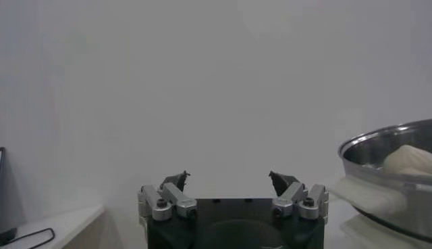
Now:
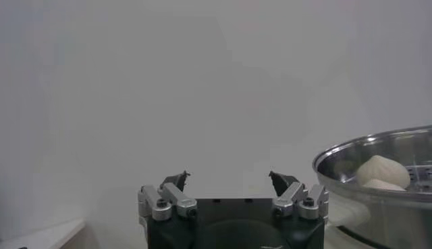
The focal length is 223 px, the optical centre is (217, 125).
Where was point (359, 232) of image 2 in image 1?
[392, 221]
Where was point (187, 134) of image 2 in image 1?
[205, 123]
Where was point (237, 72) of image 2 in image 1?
[256, 60]
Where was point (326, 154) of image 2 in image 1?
[352, 143]
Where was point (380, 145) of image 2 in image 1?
[410, 135]
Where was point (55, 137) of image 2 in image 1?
[75, 124]
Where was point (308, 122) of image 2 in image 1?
[329, 112]
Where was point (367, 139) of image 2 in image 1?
[397, 129]
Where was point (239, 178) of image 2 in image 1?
[256, 168]
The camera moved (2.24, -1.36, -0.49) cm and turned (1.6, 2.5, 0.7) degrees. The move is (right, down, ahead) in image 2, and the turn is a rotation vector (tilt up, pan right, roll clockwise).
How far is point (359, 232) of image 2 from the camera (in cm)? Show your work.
Match in image 1: (392, 221)
Lens distortion: small
Without the rotation = (392, 221) rotated by (-1.6, -2.5, -0.7) degrees = (380, 223)
Parallax in x = 380 - 359 = 21 px
Pixels from centre = 380 - 217 = 163 px
Depth = (focal length * move right - pixels from centre * move ahead) / parallax = (223 * 2.24 - 163 * (-0.49)) / 21 = (499.52 - (-79.87)) / 21 = 579.39 / 21 = 27.6 cm
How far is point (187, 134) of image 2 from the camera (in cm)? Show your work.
Match in image 1: (205, 123)
Lens distortion: small
Without the rotation = (205, 123) rotated by (-1.6, -2.5, -0.7) degrees = (195, 129)
Parallax in x = 195 - 187 = 8 px, too small to triangulate
Depth ≈ 62.2 cm
